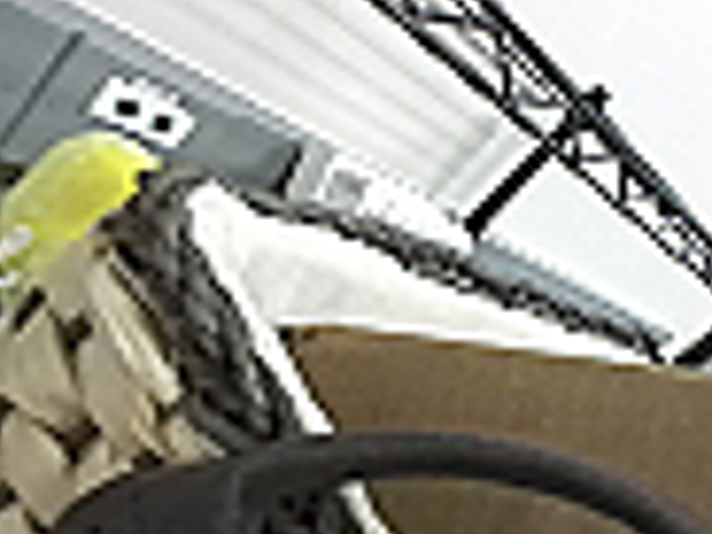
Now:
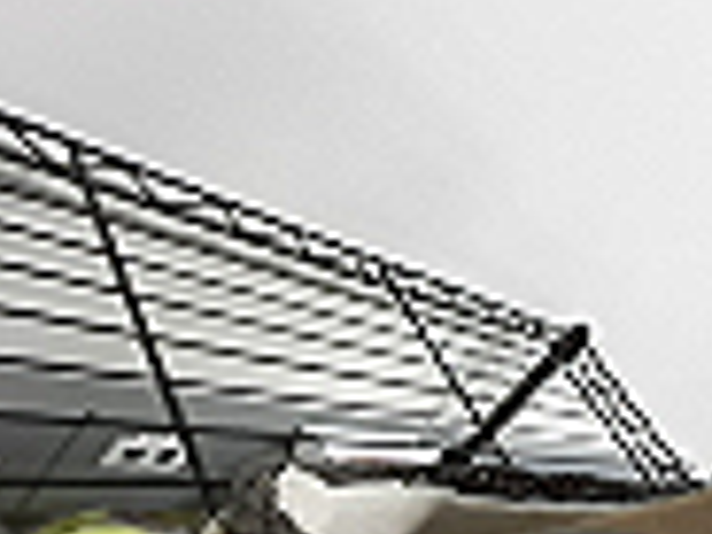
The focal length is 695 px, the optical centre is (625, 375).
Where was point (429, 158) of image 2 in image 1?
out of view
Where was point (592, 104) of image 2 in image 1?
out of view
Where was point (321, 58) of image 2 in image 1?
out of view
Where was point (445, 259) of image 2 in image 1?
out of view
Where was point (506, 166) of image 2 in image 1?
out of view
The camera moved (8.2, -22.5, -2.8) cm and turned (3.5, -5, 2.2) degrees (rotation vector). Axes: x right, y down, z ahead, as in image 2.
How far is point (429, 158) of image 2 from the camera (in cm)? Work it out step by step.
In image 1: out of view, so can't triangulate
Depth ≈ 61.4 cm
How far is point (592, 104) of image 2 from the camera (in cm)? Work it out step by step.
In image 1: out of view, so can't triangulate
Depth ≈ 67.6 cm
